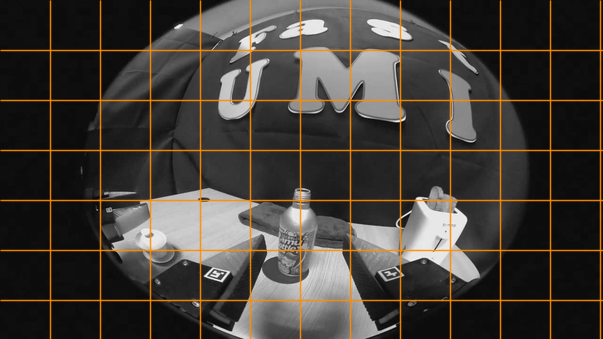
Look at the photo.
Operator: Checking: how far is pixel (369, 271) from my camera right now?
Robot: Its depth is about 7.5 cm.
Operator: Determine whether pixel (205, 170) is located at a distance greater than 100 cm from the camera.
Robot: no
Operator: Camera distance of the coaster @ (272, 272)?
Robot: Close to 24.2 cm.
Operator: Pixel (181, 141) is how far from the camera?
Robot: Around 67.7 cm.
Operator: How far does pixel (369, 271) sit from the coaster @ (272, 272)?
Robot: I get 25.0 cm.
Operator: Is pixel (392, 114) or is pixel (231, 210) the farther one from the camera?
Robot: Pixel (231, 210) lies farther out.
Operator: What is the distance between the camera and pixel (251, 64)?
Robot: The depth is 47.4 cm.
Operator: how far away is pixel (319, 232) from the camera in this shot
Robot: Roughly 39.3 cm from the viewpoint.
